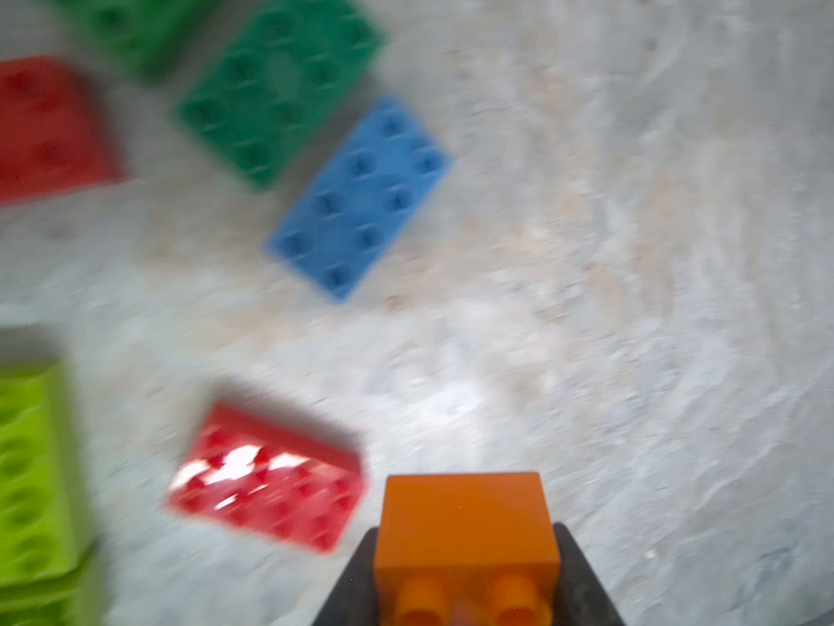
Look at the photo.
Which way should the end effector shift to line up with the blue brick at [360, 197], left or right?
Left

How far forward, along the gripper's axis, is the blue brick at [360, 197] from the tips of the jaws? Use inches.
About 3.3 in

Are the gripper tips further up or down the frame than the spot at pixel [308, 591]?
Up

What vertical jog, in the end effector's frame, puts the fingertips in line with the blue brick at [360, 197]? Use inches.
Up 1.9 in

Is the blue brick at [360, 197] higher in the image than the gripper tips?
Yes

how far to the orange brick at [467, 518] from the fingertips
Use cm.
About 2.3 cm

